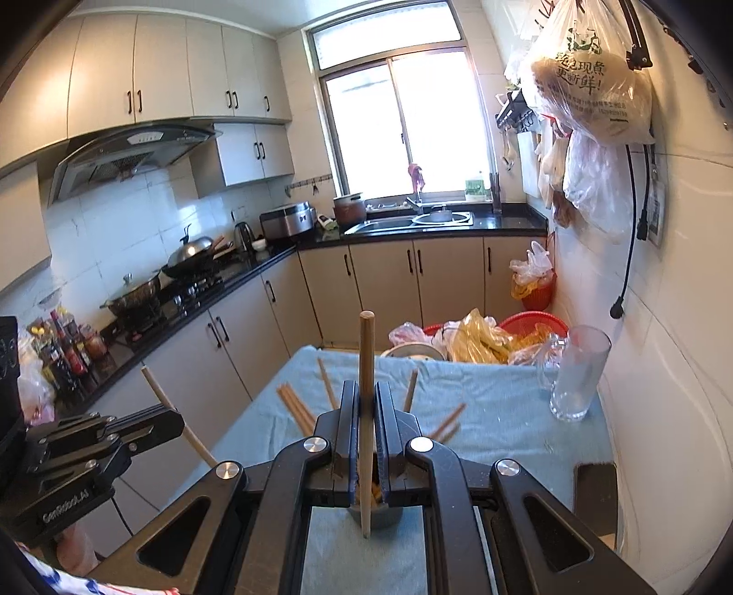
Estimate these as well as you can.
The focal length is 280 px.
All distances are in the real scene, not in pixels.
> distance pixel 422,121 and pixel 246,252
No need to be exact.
about 1.5 metres
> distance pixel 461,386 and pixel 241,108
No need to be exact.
about 1.9 metres
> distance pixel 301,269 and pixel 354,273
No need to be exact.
about 0.4 metres
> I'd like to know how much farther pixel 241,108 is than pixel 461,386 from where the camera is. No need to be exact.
about 0.8 metres
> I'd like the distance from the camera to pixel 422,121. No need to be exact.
about 1.6 metres
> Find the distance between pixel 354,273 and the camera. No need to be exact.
about 1.6 metres
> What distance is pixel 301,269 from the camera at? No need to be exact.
about 1.7 metres
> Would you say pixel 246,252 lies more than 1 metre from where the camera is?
yes
